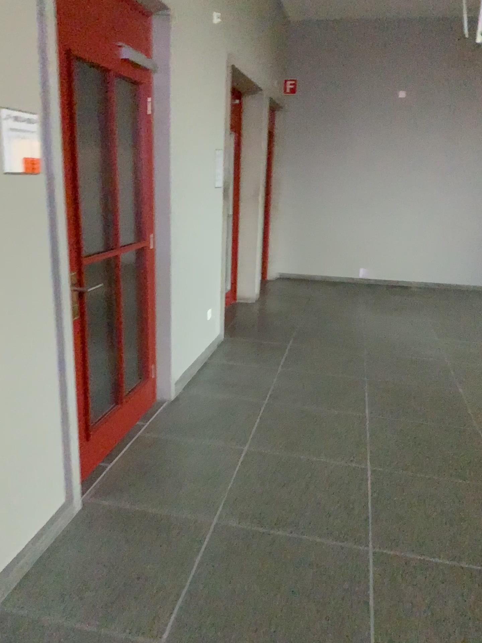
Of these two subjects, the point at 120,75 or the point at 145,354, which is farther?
the point at 145,354

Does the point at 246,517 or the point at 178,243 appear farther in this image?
the point at 178,243

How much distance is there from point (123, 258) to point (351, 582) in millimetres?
2042

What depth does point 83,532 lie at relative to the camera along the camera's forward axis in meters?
2.29

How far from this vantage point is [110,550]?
2188 millimetres

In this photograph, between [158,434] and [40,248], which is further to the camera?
[158,434]

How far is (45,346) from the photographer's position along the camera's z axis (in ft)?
6.95

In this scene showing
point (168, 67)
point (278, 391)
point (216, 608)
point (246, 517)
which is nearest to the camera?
point (216, 608)

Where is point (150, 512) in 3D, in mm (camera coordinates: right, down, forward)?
(-411, 910, 2443)

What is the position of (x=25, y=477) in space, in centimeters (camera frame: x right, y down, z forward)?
(-83, 63, 206)

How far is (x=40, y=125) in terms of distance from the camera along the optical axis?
6.38ft

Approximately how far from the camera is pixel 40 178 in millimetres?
1965

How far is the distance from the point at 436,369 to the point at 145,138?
2963 millimetres

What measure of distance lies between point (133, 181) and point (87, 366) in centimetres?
112

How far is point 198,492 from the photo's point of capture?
2611 mm

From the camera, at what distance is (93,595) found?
1.96 metres

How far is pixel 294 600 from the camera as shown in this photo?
6.49 ft

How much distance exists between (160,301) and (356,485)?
5.36ft

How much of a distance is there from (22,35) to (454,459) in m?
2.91

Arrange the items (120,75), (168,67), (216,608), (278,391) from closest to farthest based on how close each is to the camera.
(216,608)
(120,75)
(168,67)
(278,391)

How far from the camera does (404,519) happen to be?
96.8 inches

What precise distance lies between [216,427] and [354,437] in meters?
0.85

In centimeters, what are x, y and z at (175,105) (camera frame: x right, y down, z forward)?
(-42, -136, 345)
